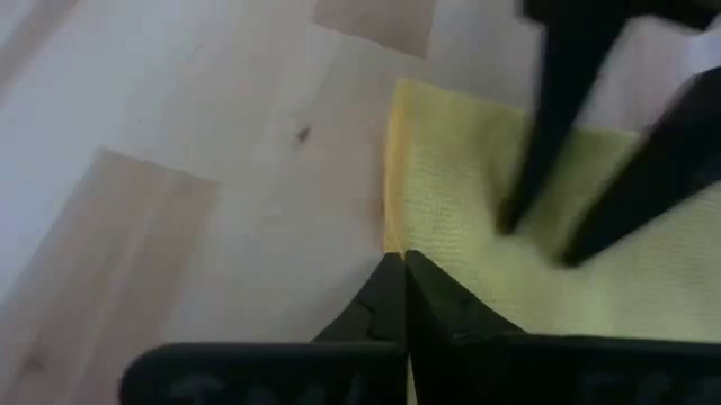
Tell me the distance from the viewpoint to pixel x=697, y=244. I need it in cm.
around 12.5 centimetres
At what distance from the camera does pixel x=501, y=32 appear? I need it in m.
around 0.145 metres
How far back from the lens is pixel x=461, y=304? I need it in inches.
around 2.9 inches
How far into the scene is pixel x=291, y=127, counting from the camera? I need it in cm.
around 11.7 centimetres
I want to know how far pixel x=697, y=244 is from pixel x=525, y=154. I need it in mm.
around 76 millimetres
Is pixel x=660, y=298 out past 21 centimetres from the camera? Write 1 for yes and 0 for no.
0
